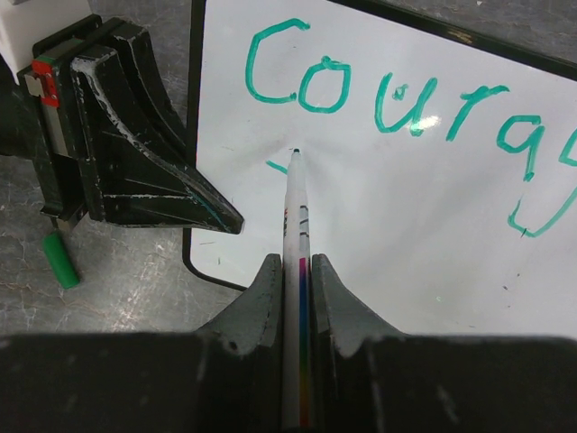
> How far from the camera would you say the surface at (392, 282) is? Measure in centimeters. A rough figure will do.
around 25cm
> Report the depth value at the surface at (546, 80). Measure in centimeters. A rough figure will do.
around 15cm
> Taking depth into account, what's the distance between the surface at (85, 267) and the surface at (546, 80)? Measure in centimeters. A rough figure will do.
around 32cm
